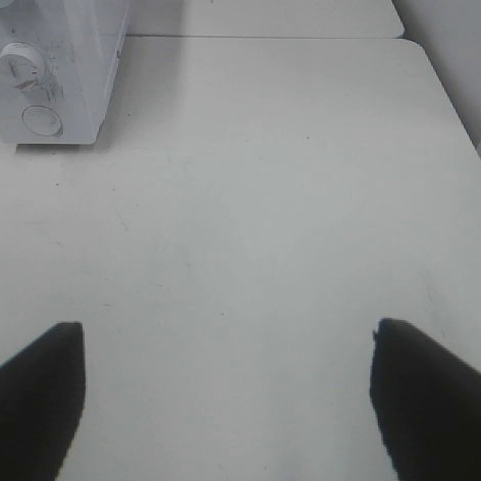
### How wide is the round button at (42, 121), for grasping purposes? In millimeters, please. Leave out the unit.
36

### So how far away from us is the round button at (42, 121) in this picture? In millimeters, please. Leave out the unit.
492

